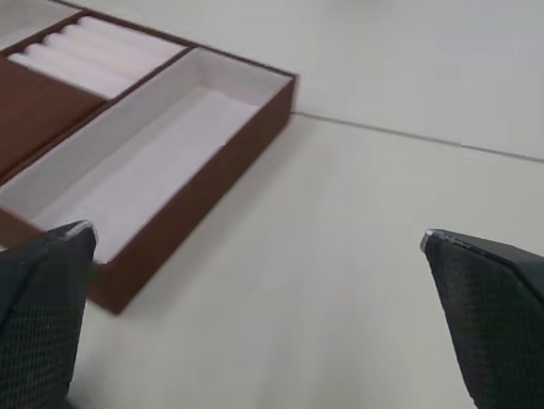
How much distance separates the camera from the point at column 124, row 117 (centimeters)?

24.2 cm.

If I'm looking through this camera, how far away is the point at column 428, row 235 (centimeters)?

10.7 cm.

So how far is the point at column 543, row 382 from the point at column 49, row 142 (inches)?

8.0 in.

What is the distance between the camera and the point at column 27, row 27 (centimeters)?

32.0 cm.

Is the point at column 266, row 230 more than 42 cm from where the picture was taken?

No.

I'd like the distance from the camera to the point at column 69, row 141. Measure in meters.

0.212 m.

